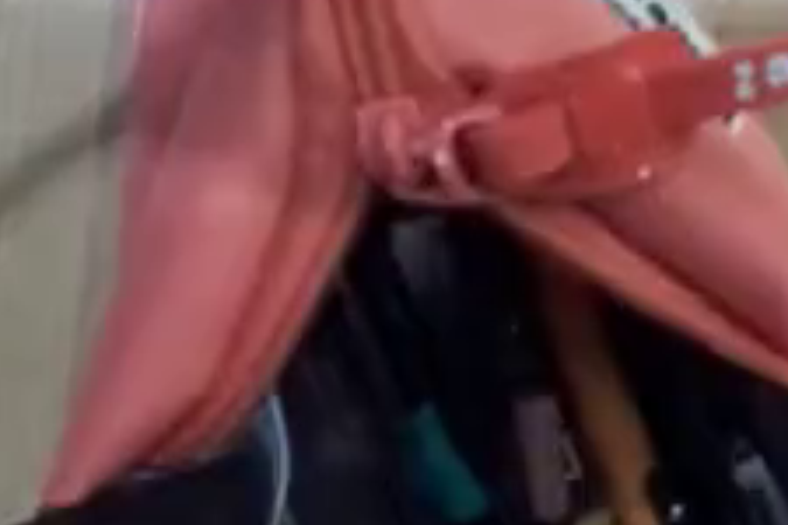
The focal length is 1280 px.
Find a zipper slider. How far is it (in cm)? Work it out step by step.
Location: (562, 131)
Endpoints: (638, 33), (670, 158)
Size in pixels = √((670 - 638)² + (158 - 33)²) = 129 px
Actual size ≈ 1.9 cm
Depth = focal length · actual size / size in pixels = 1280 · 1.9 / 129 = 18.9 cm
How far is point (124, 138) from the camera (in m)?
0.242
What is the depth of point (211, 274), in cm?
19.1
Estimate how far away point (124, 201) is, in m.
0.245
